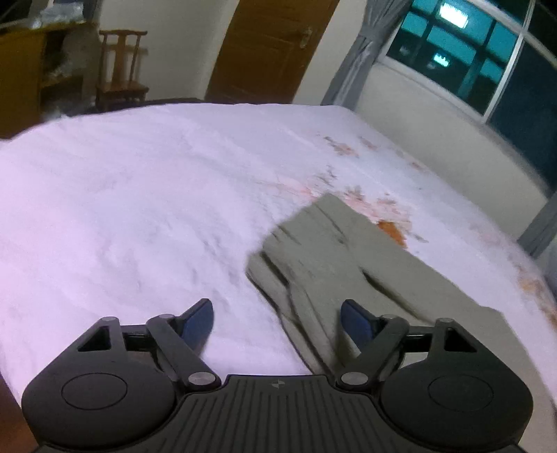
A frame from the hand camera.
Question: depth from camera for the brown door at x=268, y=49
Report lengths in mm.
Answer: That's 1548 millimeters.

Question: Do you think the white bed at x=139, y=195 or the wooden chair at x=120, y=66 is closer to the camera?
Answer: The nearer one is the white bed.

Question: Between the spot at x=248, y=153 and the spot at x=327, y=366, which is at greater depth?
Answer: The spot at x=248, y=153, I'd say.

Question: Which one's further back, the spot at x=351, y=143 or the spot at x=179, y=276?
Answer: It's the spot at x=351, y=143.

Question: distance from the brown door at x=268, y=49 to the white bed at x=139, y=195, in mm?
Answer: approx 1949 millimeters

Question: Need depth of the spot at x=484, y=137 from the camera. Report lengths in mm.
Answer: Close to 1218 millimeters.

